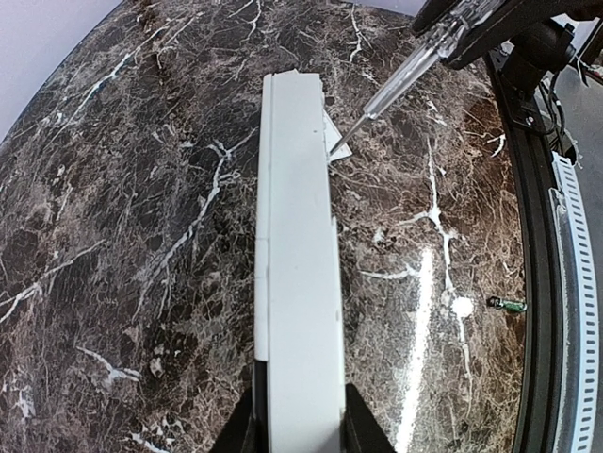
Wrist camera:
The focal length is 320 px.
Estimate how far from the lens the loose battery at (506, 304) is. Report lengths in centimeters. 25.4
Please report how much more distance separates the camera from pixel (554, 144) than from pixel (474, 283). Report lengths in centimeters. 8.7
I'm trying to figure out if pixel (308, 41) or pixel (337, 176) is closer to the camera. Which? pixel (337, 176)
